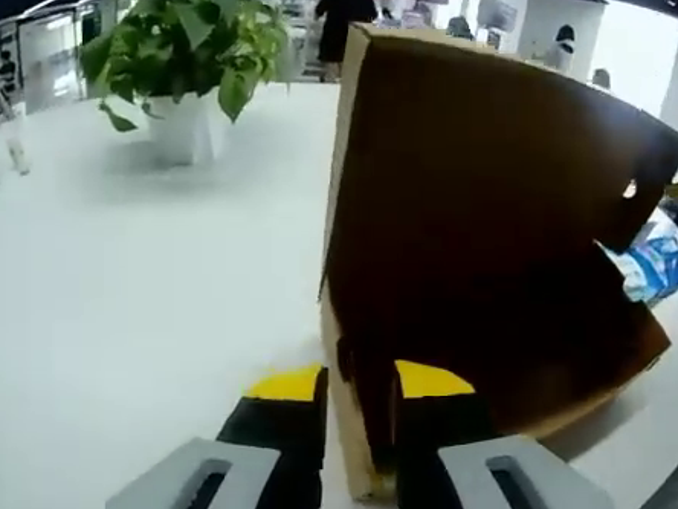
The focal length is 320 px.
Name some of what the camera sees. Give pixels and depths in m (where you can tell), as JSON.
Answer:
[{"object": "shoe box", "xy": [486, 239], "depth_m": 0.225}, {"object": "white bench", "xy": [89, 317]}]

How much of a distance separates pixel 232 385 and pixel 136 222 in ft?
0.895

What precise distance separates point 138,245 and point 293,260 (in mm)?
200

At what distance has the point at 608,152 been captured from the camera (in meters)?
0.182

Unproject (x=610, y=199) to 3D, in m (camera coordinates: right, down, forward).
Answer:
(0.256, -0.045, 0.223)

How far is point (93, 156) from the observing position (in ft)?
1.656

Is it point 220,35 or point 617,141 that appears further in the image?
point 220,35

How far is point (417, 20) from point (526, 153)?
3496 millimetres

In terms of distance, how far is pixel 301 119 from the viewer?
676 mm

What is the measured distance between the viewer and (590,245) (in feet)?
0.876

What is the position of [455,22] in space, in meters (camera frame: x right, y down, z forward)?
(0.906, -1.814, 1.932)

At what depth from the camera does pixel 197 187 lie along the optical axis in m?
0.445

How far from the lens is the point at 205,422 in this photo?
0.212m

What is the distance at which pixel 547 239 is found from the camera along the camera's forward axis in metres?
0.242

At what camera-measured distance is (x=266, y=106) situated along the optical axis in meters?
0.738

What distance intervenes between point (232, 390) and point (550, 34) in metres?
6.537

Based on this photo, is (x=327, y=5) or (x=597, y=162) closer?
(x=597, y=162)

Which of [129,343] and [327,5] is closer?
[129,343]
